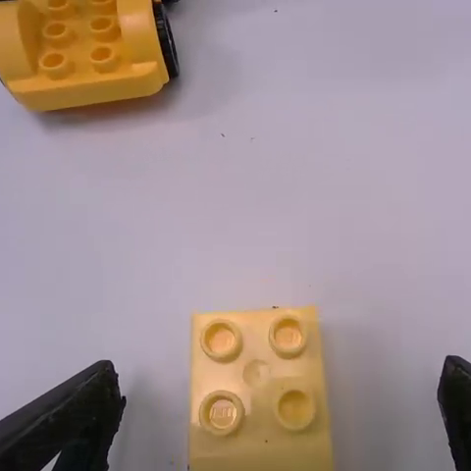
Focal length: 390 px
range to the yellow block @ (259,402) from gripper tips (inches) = 0.4
